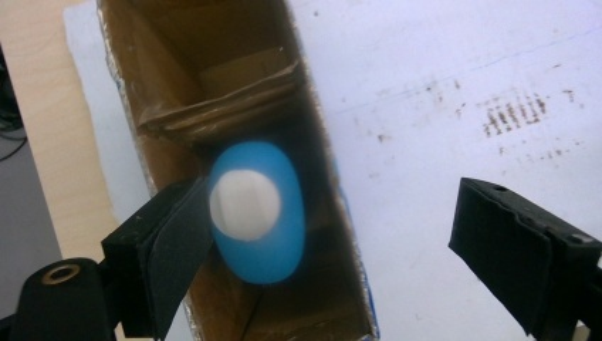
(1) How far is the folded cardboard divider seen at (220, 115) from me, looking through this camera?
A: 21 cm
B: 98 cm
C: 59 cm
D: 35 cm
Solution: A
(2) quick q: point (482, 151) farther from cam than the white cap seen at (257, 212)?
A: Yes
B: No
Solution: A
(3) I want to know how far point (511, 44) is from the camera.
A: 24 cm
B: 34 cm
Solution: B
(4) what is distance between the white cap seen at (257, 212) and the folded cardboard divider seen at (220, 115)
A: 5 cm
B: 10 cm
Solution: B
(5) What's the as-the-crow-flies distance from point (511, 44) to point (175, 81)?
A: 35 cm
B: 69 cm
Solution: A
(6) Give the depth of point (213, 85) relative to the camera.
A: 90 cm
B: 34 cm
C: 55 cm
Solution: B
